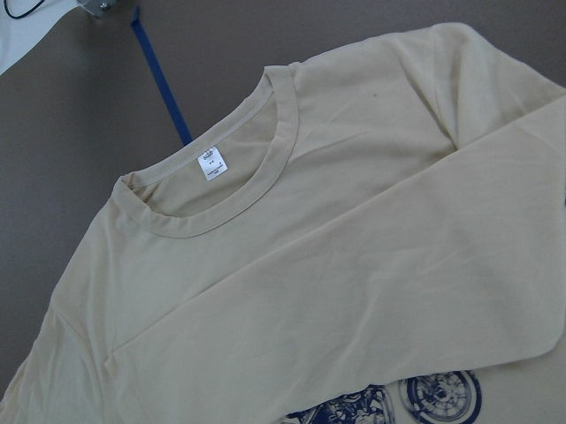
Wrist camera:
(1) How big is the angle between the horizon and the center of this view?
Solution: About 70°
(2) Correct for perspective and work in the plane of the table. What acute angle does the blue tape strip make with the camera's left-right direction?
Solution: About 66°
